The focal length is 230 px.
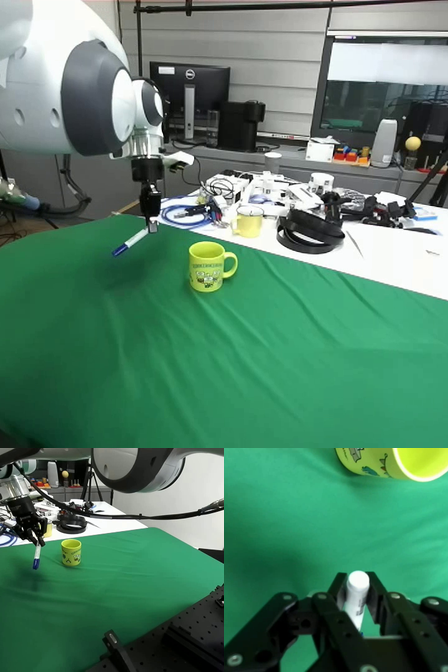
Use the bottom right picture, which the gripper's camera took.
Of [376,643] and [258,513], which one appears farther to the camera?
[258,513]

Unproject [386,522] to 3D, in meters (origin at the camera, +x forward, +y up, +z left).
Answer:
(0.323, 0.052, -0.069)

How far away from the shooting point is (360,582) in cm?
15.6

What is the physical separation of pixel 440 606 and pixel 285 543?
7.33 inches

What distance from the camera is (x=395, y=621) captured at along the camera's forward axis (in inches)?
4.58

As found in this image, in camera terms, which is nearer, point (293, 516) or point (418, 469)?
point (418, 469)

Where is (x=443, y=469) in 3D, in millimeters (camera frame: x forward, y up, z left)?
(209, 79, -92)

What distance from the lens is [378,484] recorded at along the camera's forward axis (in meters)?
0.29

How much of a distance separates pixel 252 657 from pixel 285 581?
207 millimetres

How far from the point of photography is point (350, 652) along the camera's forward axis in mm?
78

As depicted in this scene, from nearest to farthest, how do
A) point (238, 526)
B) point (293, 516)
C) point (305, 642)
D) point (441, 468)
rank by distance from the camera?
point (441, 468), point (238, 526), point (293, 516), point (305, 642)

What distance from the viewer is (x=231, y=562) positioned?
0.24 meters

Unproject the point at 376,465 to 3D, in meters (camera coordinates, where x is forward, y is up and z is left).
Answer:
(0.211, 0.086, -0.036)

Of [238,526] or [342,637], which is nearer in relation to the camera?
[342,637]

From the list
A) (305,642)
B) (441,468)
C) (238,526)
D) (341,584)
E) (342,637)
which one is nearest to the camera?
(342,637)

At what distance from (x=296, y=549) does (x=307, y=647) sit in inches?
6.35

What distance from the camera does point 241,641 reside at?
3.46 inches

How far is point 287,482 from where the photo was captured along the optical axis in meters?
0.24

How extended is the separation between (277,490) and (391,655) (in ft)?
0.67

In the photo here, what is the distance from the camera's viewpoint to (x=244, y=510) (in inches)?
9.11

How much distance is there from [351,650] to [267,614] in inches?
1.88

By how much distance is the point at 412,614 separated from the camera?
0.363 feet

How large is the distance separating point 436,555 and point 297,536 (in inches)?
9.71
